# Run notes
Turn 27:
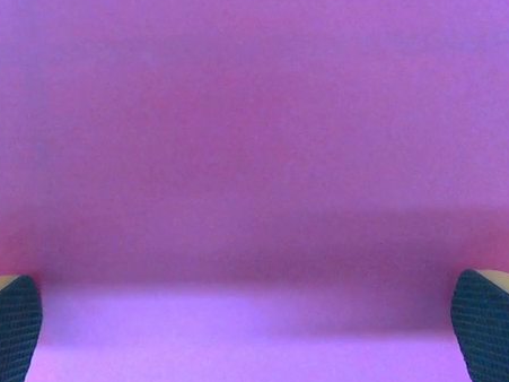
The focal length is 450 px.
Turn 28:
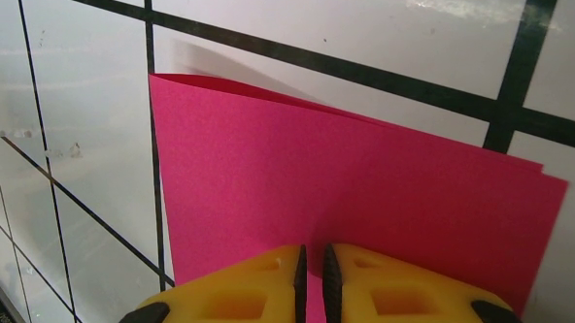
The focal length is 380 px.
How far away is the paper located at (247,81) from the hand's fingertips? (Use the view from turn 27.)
0.044 m

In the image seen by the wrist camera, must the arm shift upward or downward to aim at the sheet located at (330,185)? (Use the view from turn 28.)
up

